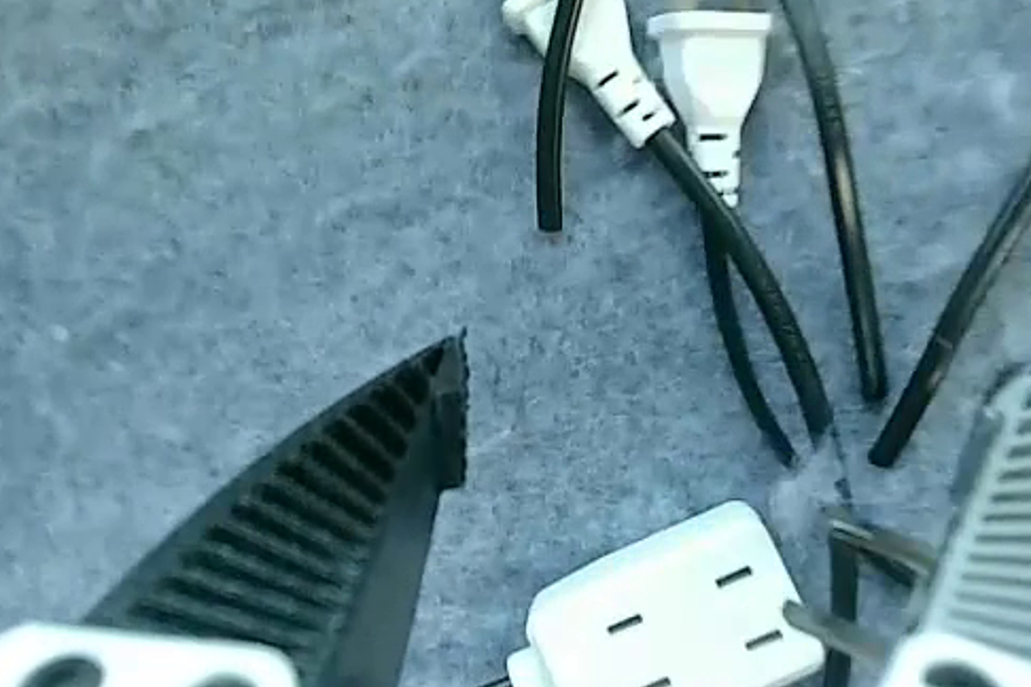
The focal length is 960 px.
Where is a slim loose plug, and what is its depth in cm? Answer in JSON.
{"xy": [580, 24], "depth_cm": 18.5}
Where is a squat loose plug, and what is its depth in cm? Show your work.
Pixel: (713, 68)
Opposite edges: (662, 60), (759, 81)
Span in pixels = sqrt((759 - 662)^2 + (81 - 60)^2) = 99 px
Physical span: about 1.9 cm
Distance = focal length * physical span / span in pixels = 960 * 1.9 / 99 = 18.4 cm
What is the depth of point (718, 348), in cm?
19.0
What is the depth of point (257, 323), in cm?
20.4
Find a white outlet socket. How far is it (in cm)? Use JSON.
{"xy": [660, 641], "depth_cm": 17.4}
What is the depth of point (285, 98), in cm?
20.3
